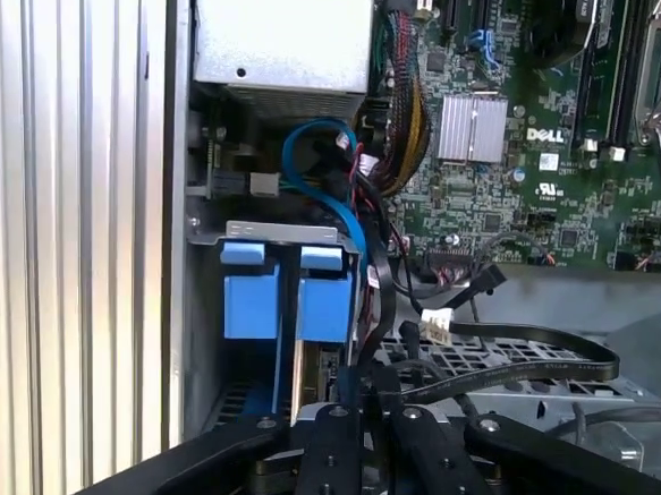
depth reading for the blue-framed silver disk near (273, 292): 18.0 centimeters.
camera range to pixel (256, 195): 23.6 centimeters.
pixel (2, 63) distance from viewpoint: 30.8 centimeters.
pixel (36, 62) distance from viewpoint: 30.9 centimeters.
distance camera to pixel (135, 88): 31.5 centimeters.
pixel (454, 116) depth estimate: 29.7 centimeters.
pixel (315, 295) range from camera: 18.1 centimeters.
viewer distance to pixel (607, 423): 21.6 centimeters.
